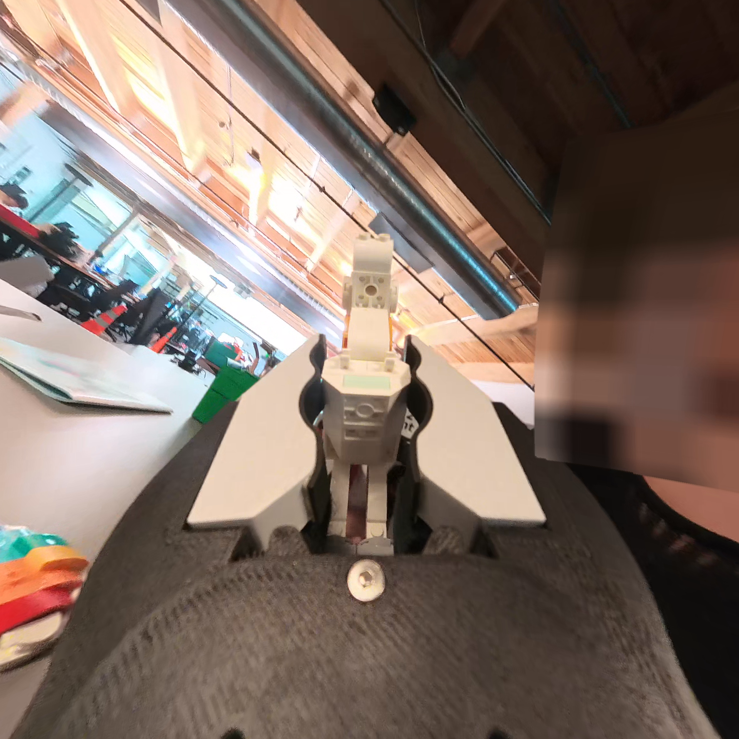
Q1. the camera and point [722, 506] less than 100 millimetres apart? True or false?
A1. False.

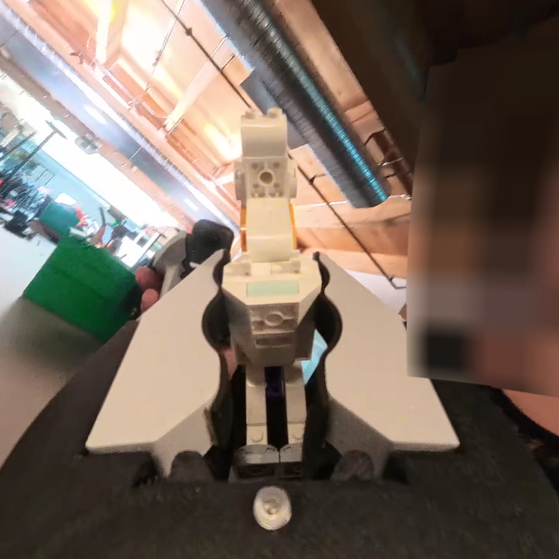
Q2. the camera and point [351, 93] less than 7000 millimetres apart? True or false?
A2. True.

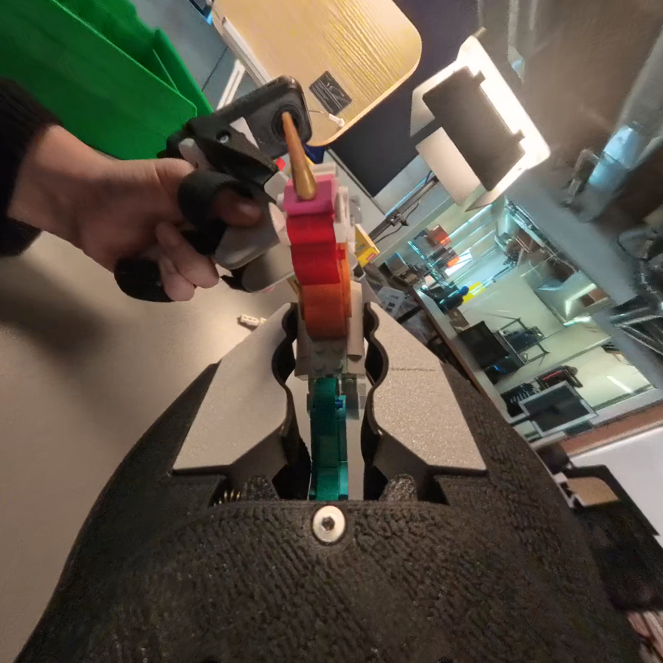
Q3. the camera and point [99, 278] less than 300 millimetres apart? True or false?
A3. True.

